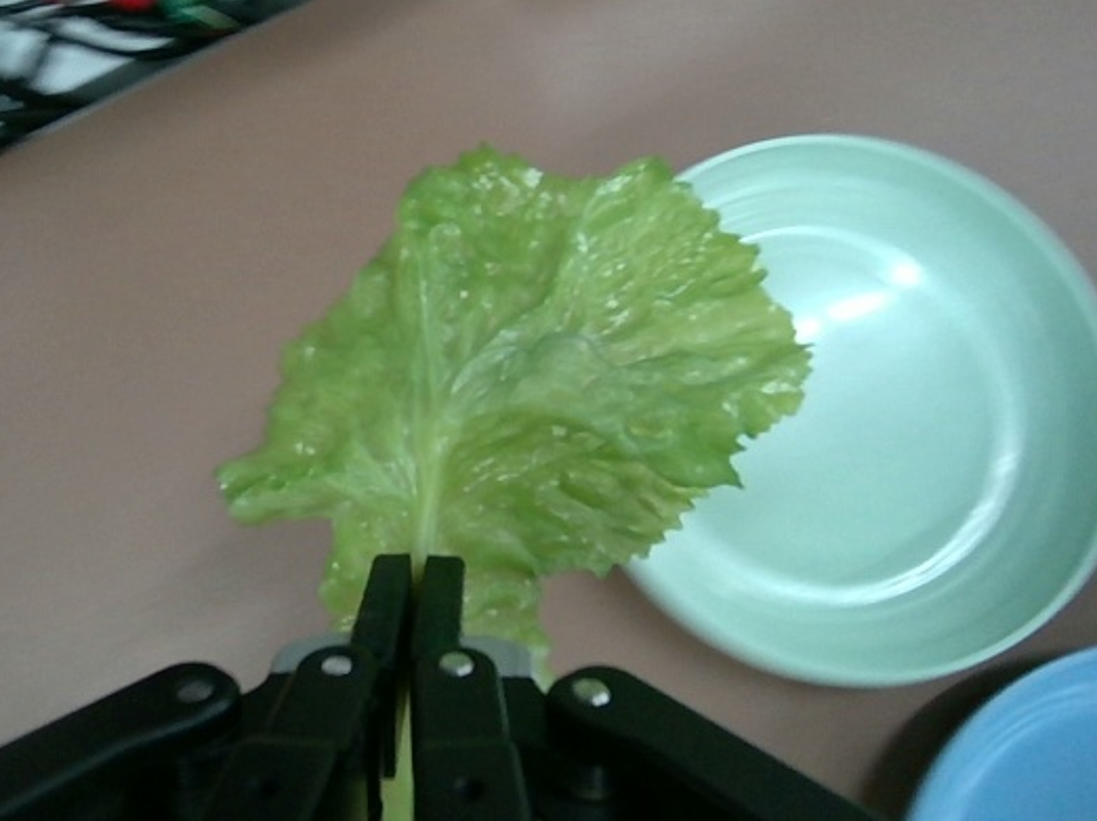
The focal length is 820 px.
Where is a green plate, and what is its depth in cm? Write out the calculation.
Pixel: (936, 420)
Edge pixels: (856, 687), (932, 155)
Apparent span = sqrt((932 - 856)**2 + (687 - 155)**2) = 537 px
True span ~ 19.5 cm
Depth = focal length * true span / apparent span = 820 * 19.5 / 537 = 29.8 cm
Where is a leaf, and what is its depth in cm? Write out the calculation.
Pixel: (524, 372)
Edge pixels: (325, 606), (697, 198)
Apparent span = sqrt((697 - 325)**2 + (606 - 198)**2) = 552 px
True span ~ 12.1 cm
Depth = focal length * true span / apparent span = 820 * 12.1 / 552 = 18.0 cm
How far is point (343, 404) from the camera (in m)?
0.169
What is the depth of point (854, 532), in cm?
29.6
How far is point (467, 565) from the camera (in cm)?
16.1
